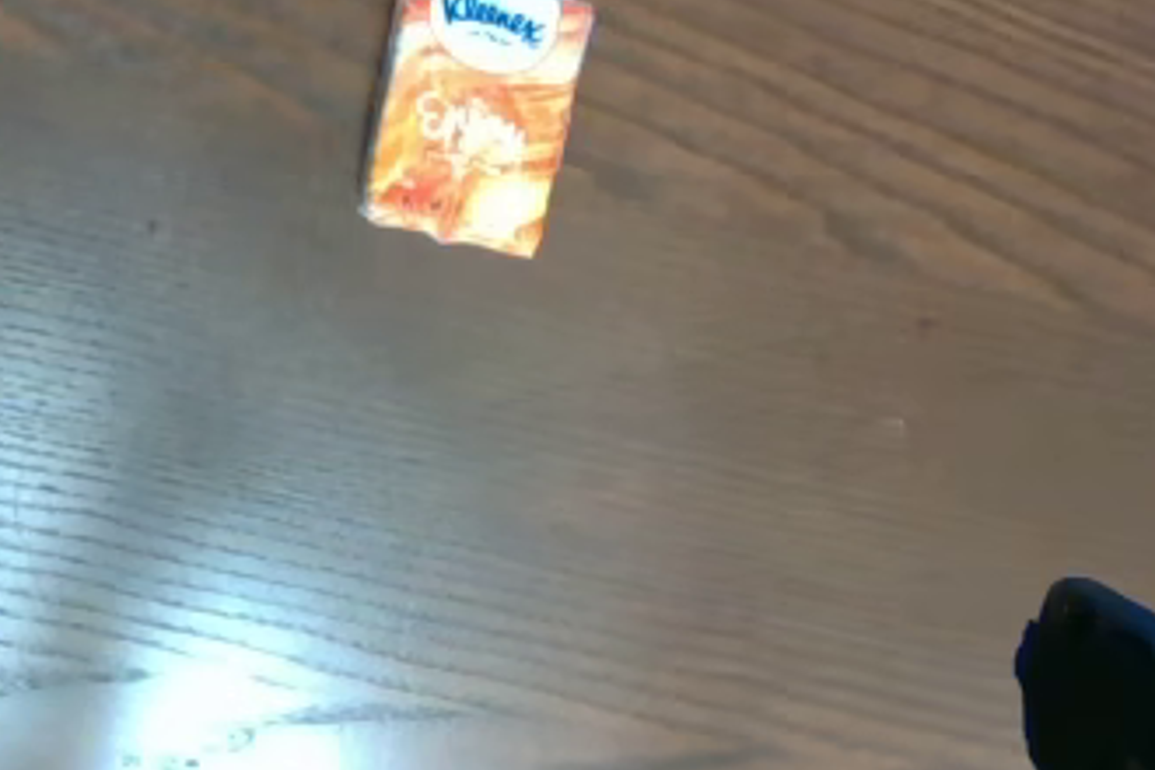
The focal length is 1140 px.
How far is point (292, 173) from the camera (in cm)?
33.8
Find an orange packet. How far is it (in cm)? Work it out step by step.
Pixel: (495, 33)
Edges: (382, 86), (569, 129)
Size in the image = sqrt((569 - 382)**2 + (129 - 86)**2) = 192 px
True size ~ 5.4 cm
Distance = focal length * true size / size in the image = 1140 * 5.4 / 192 = 32.1 cm
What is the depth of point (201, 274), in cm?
33.8
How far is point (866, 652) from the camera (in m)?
0.41
